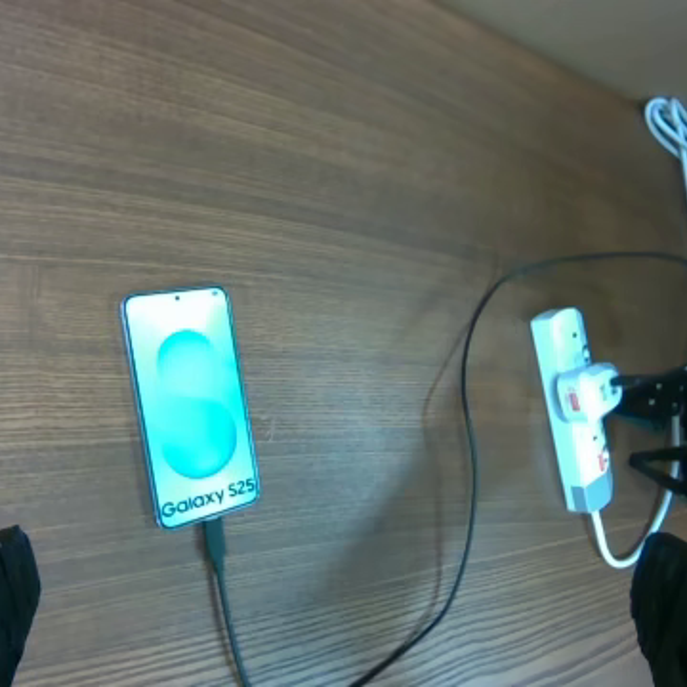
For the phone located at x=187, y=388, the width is 6.8 cm.
